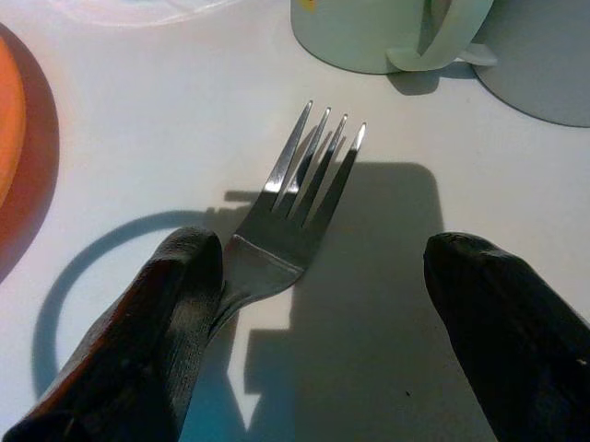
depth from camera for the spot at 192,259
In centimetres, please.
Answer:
8.1
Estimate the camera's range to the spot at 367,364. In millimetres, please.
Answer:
100
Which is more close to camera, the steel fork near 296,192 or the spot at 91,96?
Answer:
steel fork near 296,192
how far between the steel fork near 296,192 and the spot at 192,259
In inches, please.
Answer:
2.3
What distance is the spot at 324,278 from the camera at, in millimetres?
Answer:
114
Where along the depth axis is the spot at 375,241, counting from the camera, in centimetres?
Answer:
12.1
